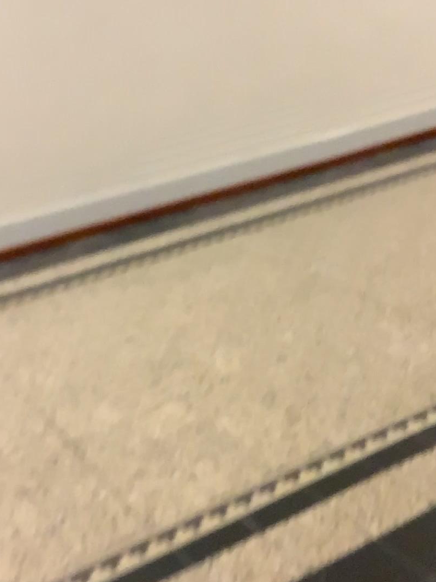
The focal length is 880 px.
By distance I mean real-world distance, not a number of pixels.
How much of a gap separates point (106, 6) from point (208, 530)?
11.2ft

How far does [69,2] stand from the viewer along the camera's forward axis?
4.74 meters

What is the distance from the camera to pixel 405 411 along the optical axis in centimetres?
269

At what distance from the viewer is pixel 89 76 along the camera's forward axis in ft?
16.1

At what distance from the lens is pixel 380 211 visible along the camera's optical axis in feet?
15.4

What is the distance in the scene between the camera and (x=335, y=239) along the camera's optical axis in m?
4.52

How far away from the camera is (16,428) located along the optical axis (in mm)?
2976

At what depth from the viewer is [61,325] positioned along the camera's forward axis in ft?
12.7

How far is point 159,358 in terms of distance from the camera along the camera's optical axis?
3343 mm

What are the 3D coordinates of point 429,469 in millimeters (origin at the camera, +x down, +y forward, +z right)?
(488, 2417, 580)

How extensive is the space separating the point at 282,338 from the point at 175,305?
69 cm

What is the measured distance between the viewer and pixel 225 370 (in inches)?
125

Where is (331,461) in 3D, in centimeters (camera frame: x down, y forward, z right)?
(50, 260, 33)

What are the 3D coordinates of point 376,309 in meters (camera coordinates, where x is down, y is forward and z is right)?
(0.07, 3.52, 0.63)
